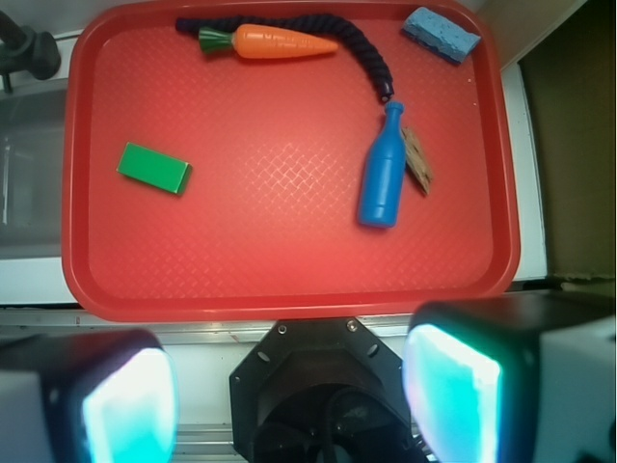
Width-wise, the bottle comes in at 0.032 meters.
